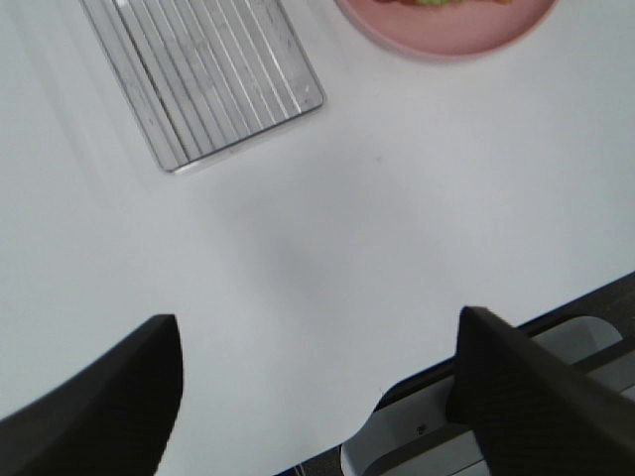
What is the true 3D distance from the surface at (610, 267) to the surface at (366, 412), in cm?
23.7 cm
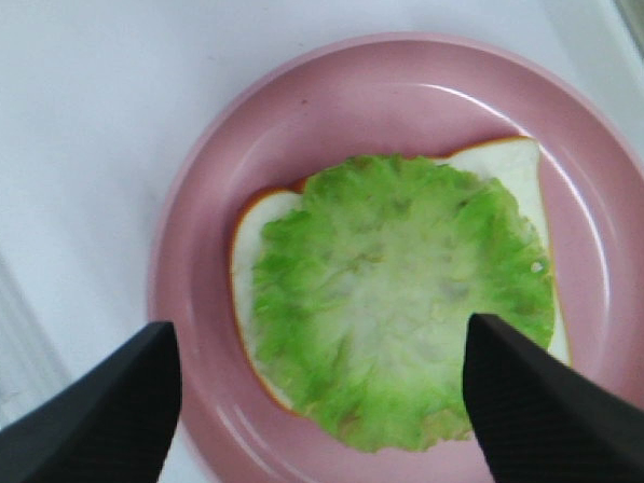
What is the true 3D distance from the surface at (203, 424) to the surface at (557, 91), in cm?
18.9 cm
